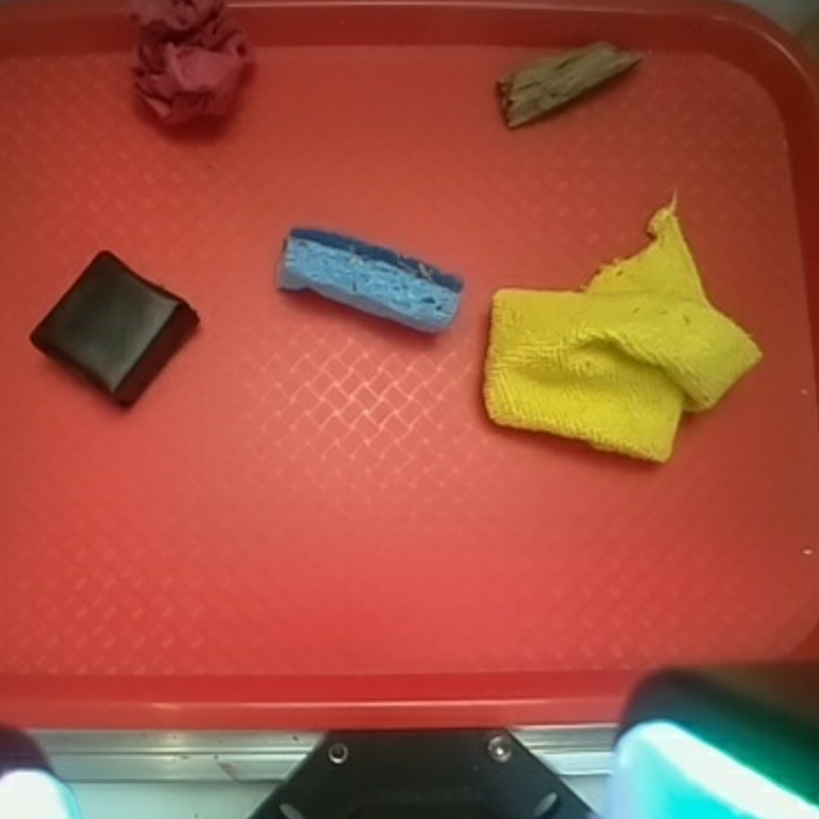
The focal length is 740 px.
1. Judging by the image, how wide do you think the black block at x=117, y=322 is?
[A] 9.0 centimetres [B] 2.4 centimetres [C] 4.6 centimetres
C
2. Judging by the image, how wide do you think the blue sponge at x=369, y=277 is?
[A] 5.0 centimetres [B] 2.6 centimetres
B
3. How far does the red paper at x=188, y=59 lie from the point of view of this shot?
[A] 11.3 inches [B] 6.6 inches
A
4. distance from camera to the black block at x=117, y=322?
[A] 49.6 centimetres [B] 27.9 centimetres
B
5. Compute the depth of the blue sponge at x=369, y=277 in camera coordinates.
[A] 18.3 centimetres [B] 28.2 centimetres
B
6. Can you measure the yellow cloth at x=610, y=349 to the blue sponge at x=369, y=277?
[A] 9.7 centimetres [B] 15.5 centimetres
A
